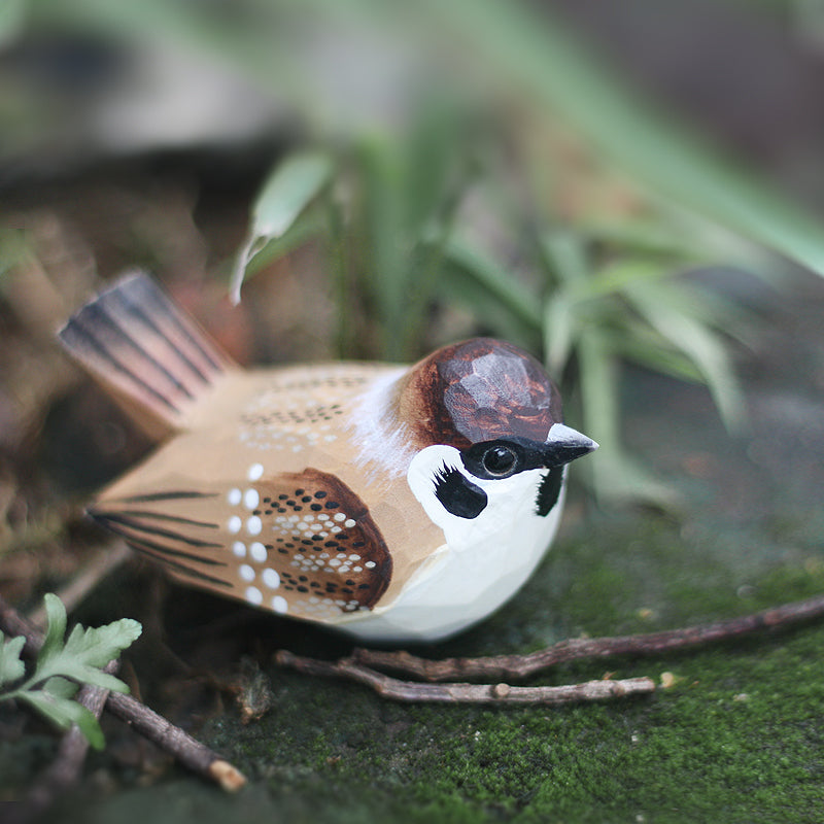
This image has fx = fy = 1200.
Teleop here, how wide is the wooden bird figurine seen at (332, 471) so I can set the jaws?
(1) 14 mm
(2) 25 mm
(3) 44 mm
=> 3
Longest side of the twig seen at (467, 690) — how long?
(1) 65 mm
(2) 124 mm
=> 1
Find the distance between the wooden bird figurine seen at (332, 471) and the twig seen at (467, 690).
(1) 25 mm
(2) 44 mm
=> 2
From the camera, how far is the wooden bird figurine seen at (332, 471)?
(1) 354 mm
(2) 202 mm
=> 2
